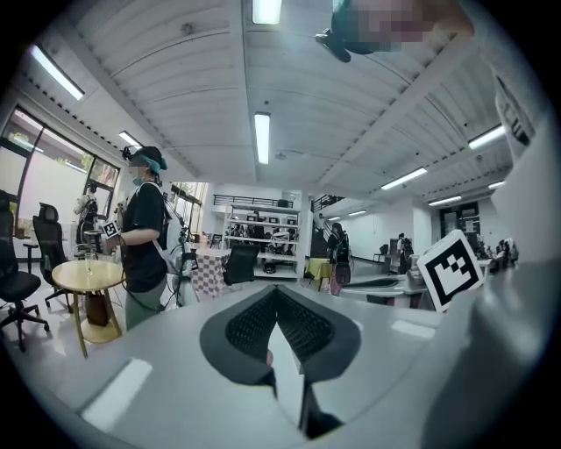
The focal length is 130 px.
Prompt: Which has the larger depth value, the spot at (378, 203) or the spot at (309, 157)?
Response: The spot at (378, 203) sits farther back.

Prompt: What distance is the spot at (219, 204) from the camera at? Measure in metres.
Response: Looks like 5.40 metres.

Prompt: How far does the spot at (237, 121) sit from the spot at (309, 157)? Measure in metres.
Response: Best guess: 1.64 metres.

Prompt: Depth check: which is nearer the camera, the spot at (196, 109) or the spot at (347, 158)?
Response: The spot at (196, 109) is nearer the lens.

Prompt: In this picture, how far from the camera is the spot at (237, 121)? Measure in metres.
Response: Approximately 1.79 metres.

Prompt: What's the depth to the spot at (231, 264)? Measure in metres.
Response: About 1.71 metres.

